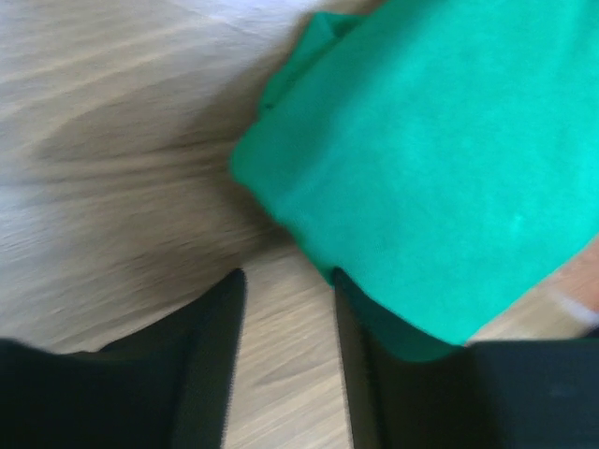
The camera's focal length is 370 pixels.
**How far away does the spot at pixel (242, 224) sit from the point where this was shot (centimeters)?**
Approximately 14.0 centimeters.

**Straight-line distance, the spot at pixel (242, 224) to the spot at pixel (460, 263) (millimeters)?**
98 millimeters

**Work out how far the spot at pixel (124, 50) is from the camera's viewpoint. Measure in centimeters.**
Close to 9.4 centimeters.

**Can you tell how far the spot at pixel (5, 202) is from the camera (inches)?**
Depth: 3.9 inches.

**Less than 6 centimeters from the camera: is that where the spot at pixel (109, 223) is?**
no

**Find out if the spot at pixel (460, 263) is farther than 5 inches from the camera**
yes

